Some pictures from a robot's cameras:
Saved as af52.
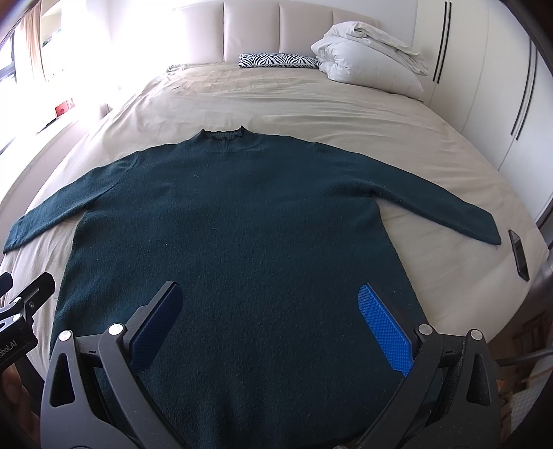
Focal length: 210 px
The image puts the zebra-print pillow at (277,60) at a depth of 1127 millimeters.
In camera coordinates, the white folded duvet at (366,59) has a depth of 774 millimeters.
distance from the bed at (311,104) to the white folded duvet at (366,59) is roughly 585 millimeters
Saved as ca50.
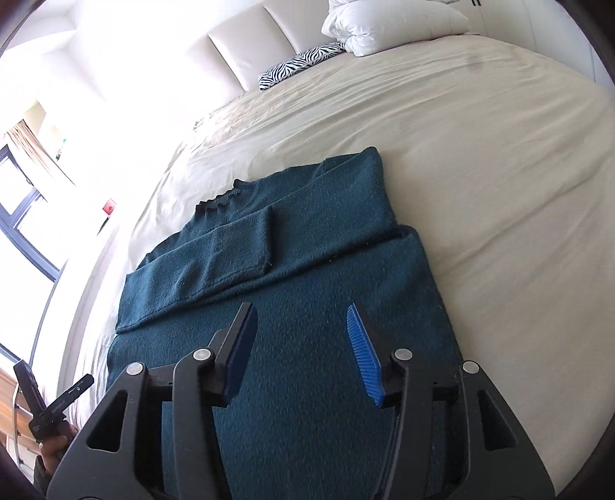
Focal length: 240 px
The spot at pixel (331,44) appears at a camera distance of 956 millimeters.
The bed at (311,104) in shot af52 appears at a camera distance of 617 millimeters.
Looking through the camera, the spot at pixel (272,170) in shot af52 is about 351 millimeters away.
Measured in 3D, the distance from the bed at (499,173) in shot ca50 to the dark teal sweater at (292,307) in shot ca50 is 235 millimeters.
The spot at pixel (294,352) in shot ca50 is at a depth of 166 millimeters.
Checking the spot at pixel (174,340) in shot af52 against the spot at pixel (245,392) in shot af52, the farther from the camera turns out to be the spot at pixel (174,340) in shot af52.
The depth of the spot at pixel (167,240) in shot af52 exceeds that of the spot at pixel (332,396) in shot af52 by 106 millimeters.
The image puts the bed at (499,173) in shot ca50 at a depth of 166 millimeters.
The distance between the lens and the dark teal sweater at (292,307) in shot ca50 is 192 millimeters.
